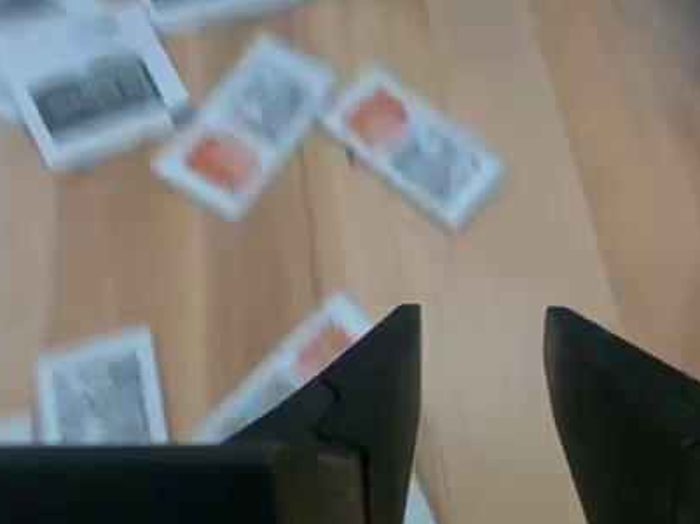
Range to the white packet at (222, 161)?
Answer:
about 19 centimeters
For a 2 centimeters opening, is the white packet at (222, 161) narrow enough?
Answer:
no
